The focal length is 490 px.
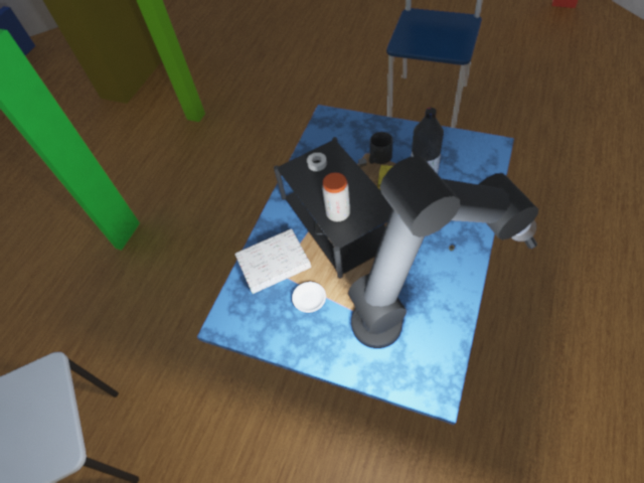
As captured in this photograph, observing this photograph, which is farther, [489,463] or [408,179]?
[489,463]

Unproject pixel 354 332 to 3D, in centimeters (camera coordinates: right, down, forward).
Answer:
(8.8, 24.5, 130.4)

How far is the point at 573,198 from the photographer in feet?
8.12

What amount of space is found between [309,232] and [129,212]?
1.41 metres

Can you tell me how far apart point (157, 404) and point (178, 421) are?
0.13 m

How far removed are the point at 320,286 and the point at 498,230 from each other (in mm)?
533

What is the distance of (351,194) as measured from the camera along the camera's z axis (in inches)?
55.74

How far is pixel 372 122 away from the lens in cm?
179.1

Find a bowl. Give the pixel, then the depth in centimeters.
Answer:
(309, 297), 140.8 centimeters

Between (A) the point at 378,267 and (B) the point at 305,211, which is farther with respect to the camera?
(B) the point at 305,211

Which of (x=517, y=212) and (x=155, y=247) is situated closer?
(x=517, y=212)

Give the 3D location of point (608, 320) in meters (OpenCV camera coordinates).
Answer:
(1.241, 0.342, 2.104)

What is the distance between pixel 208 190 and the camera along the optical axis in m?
2.74

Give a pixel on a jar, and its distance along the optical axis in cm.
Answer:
(336,196), 127.0 cm

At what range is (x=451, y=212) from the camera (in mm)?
921

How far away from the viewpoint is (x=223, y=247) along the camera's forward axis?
98.88 inches

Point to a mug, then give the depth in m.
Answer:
(383,152), 1.625 m

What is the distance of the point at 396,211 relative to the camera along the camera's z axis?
0.94 meters

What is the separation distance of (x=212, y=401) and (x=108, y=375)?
0.51 m

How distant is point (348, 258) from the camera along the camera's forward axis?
1.47 metres
